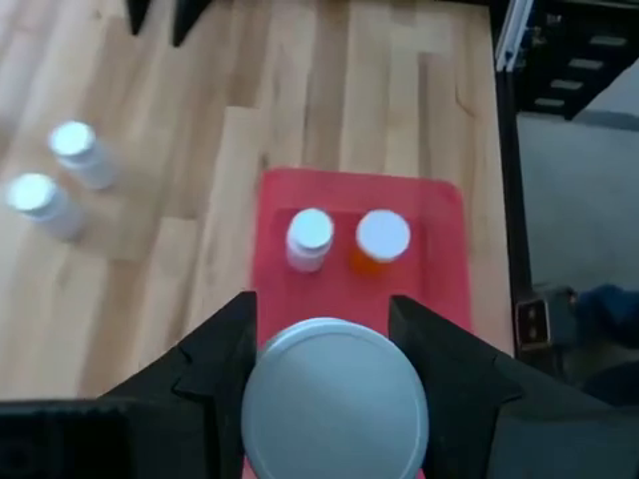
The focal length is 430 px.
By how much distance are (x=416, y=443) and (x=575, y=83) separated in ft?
2.44

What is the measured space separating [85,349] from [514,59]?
56.7 centimetres

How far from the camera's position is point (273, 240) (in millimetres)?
439

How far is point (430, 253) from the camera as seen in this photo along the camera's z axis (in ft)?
1.47

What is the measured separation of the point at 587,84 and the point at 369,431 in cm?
75.4

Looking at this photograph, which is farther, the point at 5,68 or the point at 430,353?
the point at 5,68

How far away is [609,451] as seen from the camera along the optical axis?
4.6 cm

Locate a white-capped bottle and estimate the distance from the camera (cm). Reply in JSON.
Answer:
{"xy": [336, 397], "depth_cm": 7.9}

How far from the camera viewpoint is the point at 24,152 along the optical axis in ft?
1.45

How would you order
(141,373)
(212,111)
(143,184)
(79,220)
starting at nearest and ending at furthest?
(141,373), (79,220), (143,184), (212,111)

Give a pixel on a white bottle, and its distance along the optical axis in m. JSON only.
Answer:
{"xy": [309, 238], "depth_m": 0.367}

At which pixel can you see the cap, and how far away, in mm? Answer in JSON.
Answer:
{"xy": [260, 398], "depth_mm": 77}

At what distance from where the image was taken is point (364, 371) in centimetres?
8.0

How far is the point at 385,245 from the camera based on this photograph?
372 mm

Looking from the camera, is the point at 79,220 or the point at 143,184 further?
the point at 143,184

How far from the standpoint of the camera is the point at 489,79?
545 mm

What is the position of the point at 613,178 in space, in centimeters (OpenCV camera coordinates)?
(100.5, -20.7, 154.0)

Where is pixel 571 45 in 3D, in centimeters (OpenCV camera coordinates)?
(34.5, -26.6, 61.3)

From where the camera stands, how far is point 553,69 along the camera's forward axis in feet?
2.14

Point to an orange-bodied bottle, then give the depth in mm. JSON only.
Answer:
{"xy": [380, 240], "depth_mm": 374}

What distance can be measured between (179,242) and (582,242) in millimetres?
1406
